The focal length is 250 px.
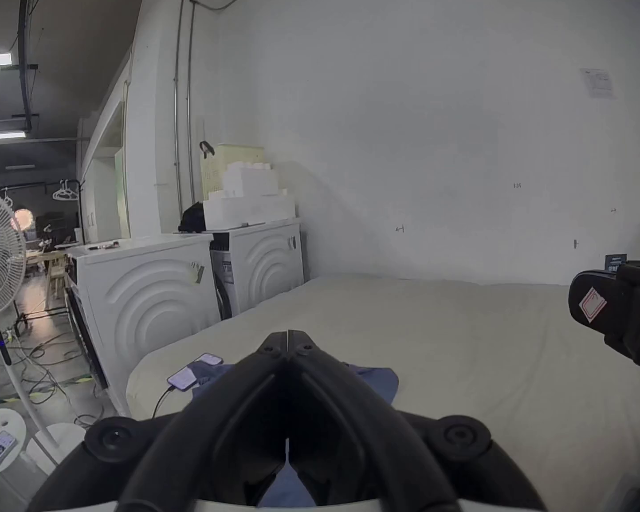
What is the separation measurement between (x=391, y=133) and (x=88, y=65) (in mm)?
5348

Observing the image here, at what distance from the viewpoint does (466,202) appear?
1.127m

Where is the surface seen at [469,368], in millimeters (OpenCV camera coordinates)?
(380, 286, 536)

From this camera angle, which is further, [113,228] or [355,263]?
[113,228]

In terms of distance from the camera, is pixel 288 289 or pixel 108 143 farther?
pixel 108 143

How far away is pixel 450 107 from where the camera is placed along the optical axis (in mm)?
1042

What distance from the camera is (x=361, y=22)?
1.117 metres

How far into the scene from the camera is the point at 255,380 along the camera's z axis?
0.075 meters

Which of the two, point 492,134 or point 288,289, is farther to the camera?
point 288,289

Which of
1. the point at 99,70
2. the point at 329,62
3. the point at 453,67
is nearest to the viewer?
the point at 453,67

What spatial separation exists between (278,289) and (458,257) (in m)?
0.984

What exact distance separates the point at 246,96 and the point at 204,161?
31.60 inches

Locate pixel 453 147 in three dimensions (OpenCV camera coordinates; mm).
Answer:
(694, -523, 1097)

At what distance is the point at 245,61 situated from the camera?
5.394 ft

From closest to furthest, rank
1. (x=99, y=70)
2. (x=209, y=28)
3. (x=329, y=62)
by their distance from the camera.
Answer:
1. (x=329, y=62)
2. (x=209, y=28)
3. (x=99, y=70)

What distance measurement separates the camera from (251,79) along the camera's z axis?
5.424 ft

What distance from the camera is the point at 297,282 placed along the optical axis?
5.068 ft

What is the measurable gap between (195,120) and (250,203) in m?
1.169

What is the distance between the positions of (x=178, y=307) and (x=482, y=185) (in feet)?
4.835

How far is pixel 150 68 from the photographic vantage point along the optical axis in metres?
1.391

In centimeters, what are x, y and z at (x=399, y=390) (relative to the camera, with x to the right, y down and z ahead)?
(18.7, 30.6, 51.3)

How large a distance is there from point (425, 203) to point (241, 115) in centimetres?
157.9

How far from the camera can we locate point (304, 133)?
60.22 inches
